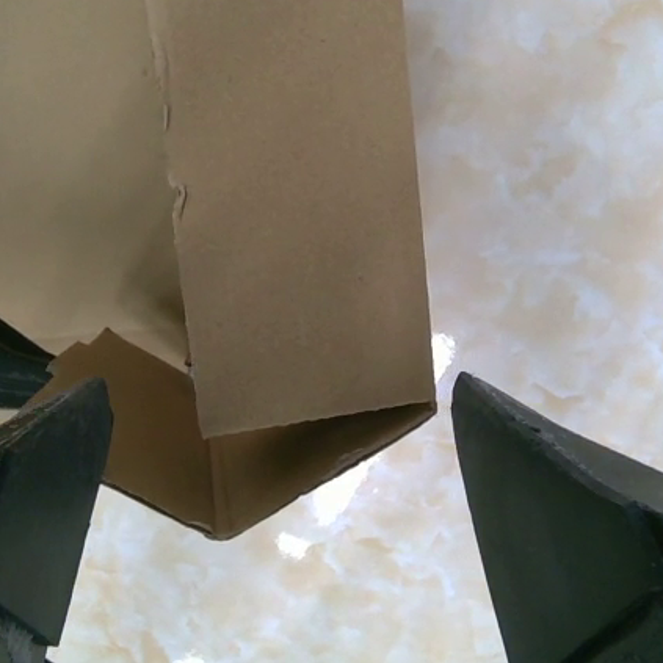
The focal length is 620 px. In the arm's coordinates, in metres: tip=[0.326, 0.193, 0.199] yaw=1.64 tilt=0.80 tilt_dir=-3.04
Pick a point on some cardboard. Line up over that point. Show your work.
Cardboard: pixel (132, 134)
Going straight down, the gripper lands at: (283, 387)
Offset right in the picture ≈ -0.087 m
Offset up in the picture ≈ 0.098 m
Picture right, in the arm's axes = (cos(yaw), sin(yaw)) = (cos(1.64), sin(1.64)) = (-0.069, 0.998)
Picture up, in the arm's axes = (-sin(yaw), cos(yaw)) = (-0.998, -0.069)
Move = offset right × picture right + offset up × picture up = -0.087 × (-0.069, 0.998) + 0.098 × (-0.998, -0.069) = (-0.092, -0.094) m
New position = tip + move = (0.326, 0.193) + (-0.092, -0.094) = (0.234, 0.099) m
Distance to move = √((-0.092)² + (-0.094)²) = 0.132 m
Already lined up (within 0.02 m)? 0.132 ≥ 0.02, so no
